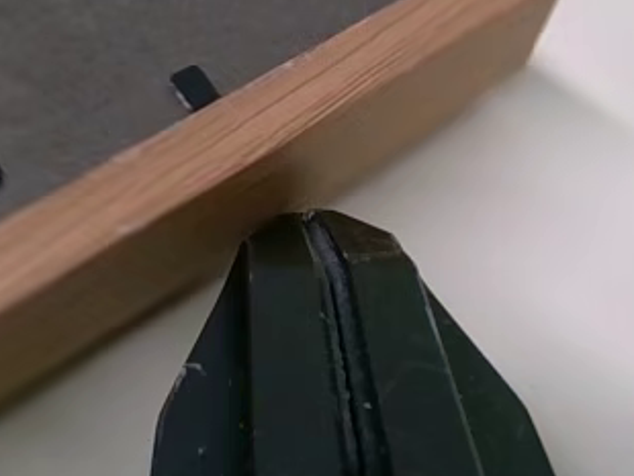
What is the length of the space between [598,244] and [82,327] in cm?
7.0

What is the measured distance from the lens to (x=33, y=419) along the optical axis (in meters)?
0.09

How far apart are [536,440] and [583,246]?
0.170ft

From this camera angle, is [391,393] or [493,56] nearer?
[391,393]

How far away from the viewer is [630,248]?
115 millimetres

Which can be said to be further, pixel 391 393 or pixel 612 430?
pixel 612 430

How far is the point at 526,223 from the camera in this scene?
0.12m

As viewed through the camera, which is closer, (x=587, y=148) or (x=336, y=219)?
(x=336, y=219)

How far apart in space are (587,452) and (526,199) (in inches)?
1.38

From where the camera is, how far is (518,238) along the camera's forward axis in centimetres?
11.4

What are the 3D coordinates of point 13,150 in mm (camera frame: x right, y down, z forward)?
(-37, -11, 95)

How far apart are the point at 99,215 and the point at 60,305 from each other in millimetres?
10

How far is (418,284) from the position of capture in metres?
0.08

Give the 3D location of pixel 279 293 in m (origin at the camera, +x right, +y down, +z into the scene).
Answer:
(-0.004, 0.005, 0.075)

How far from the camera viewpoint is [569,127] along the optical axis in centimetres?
12.4

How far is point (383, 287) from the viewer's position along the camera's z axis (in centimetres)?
7.7

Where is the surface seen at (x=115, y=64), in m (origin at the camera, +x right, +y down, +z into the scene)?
(-0.027, -0.023, 0.104)

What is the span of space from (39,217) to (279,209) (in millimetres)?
29

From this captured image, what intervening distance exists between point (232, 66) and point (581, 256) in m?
0.05

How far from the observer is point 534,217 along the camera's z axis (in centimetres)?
11.6

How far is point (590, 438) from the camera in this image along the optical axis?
0.331 ft
